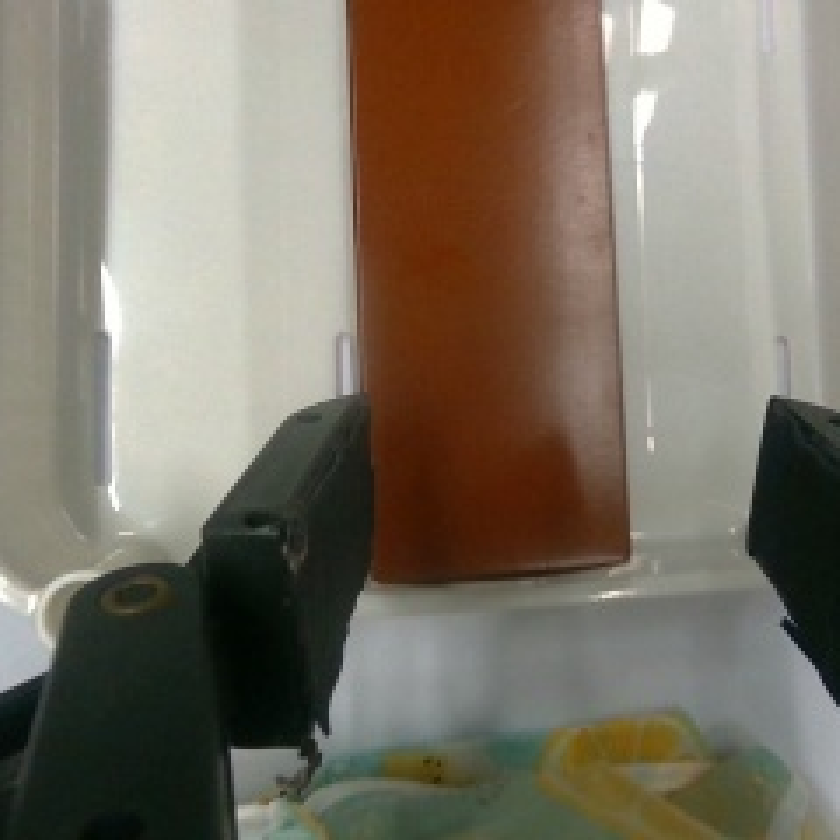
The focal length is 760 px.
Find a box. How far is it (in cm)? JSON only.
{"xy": [484, 264], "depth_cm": 13.7}
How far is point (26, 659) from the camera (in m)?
0.171
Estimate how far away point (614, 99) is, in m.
0.203
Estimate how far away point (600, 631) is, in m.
0.198
